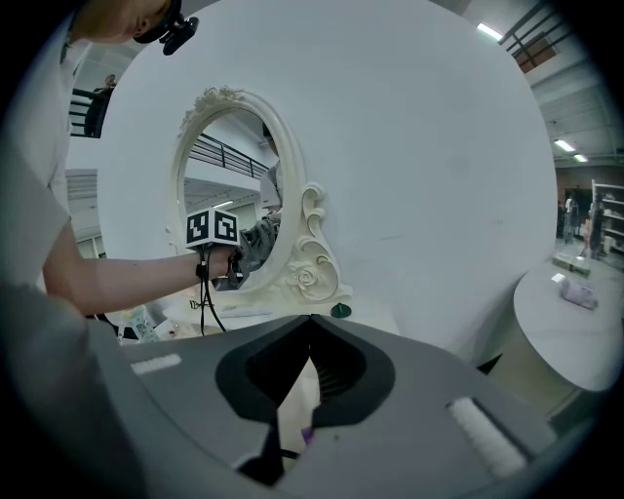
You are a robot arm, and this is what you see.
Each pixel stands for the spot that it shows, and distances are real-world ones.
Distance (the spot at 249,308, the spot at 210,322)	19.5 centimeters
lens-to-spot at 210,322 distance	43.5 centimeters
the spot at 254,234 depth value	37.6 centimeters
